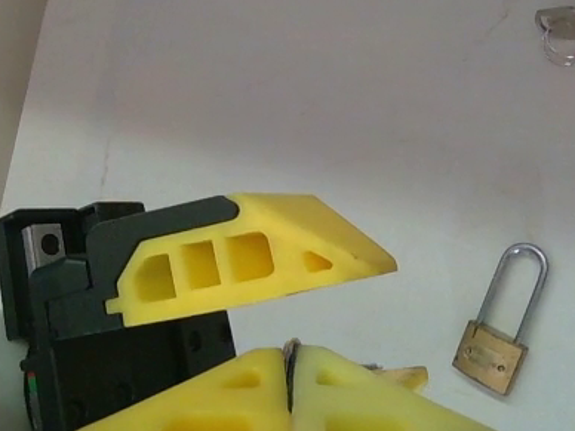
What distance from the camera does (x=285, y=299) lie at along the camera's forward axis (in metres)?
0.39

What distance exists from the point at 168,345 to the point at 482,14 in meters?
0.26

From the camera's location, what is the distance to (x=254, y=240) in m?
0.14

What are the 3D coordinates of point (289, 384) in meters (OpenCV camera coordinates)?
(0.000, 0.022, 0.079)

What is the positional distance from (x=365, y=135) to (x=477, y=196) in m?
0.08

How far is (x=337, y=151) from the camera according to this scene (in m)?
0.38

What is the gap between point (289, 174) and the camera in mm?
399

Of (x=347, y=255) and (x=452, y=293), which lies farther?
(x=452, y=293)

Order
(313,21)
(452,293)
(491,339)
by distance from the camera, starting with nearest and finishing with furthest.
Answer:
(491,339)
(452,293)
(313,21)

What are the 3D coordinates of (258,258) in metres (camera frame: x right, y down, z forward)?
(-0.007, 0.010, 0.135)

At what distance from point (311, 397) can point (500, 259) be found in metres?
0.25

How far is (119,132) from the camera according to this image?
0.54m

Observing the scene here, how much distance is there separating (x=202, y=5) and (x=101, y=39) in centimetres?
14.9

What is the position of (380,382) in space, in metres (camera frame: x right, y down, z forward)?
(0.012, 0.022, 0.080)

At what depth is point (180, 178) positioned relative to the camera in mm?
472

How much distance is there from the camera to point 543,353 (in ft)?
0.94

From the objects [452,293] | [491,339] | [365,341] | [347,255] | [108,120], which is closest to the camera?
[347,255]

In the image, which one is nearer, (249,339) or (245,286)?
(245,286)

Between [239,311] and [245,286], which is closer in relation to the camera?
[245,286]

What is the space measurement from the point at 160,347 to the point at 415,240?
0.646 ft

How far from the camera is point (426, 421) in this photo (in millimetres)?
70

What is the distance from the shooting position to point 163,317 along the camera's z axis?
0.14 metres

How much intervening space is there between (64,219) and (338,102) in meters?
0.24
